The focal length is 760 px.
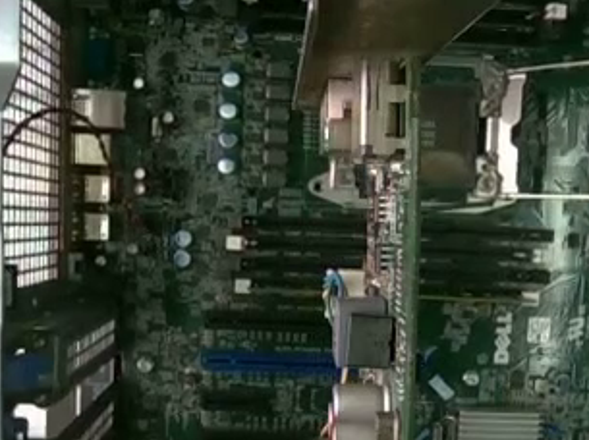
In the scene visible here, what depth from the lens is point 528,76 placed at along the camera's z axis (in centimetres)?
37.1

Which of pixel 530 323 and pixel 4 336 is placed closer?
pixel 4 336

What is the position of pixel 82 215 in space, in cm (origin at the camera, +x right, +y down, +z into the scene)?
(-10.0, -0.2, 36.0)

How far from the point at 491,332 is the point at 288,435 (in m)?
0.12

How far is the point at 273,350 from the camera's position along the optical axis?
377 millimetres

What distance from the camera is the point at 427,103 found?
1.237ft

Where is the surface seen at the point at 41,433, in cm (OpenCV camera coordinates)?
(-9.2, 7.8, 27.1)

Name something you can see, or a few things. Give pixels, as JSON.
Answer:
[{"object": "gpu", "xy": [385, 385]}]

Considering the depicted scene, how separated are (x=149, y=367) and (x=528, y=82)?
23.2 cm

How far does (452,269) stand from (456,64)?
0.10m

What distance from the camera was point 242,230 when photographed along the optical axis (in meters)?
0.37

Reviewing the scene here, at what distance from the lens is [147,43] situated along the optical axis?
37.7 centimetres

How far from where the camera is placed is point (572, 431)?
38.0cm

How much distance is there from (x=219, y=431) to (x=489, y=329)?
5.75 inches

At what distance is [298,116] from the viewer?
0.38m

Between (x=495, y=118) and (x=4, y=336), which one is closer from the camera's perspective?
(x=4, y=336)

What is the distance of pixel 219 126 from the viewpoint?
0.38 meters

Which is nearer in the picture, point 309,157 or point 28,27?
point 28,27
